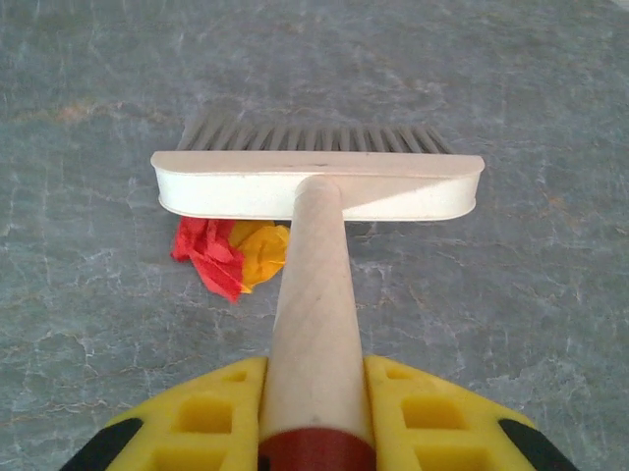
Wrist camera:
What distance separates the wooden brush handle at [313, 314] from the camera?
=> 9.3 cm
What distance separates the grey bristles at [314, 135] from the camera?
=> 20.4 cm
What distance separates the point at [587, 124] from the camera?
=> 36.1 cm
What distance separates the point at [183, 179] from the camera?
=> 16.9 cm
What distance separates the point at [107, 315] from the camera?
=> 20.6 cm
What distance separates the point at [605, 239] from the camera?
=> 34.0 cm
